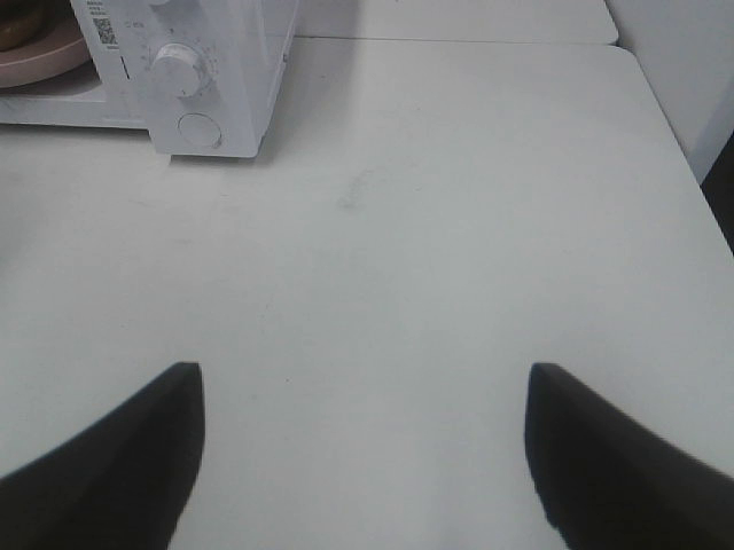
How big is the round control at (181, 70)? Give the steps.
True size ≈ 4.0 cm
Opposite edges: (170, 93), (192, 48)
Apparent size = sqrt((192 - 170)^2 + (93 - 48)^2) = 50 px
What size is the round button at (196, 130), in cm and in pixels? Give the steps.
True size ≈ 3.7 cm
Opposite edges: (179, 130), (220, 130)
Apparent size = 220 - 179 = 41 px
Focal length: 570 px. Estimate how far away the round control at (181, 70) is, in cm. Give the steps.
Distance = focal length * true size / apparent size = 570 * 4.0 / 50 = 45.6 cm
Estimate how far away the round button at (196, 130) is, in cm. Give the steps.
Distance = focal length * true size / apparent size = 570 * 3.7 / 41 = 51.4 cm
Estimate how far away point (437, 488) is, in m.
0.341
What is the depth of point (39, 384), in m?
0.386
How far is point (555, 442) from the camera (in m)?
0.106
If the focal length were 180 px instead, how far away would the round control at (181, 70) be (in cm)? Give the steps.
Distance = focal length * true size / apparent size = 180 * 4.0 / 50 = 14.4 cm
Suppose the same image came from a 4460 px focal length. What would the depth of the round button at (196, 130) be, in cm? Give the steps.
Distance = focal length * true size / apparent size = 4460 * 3.7 / 41 = 402.5 cm
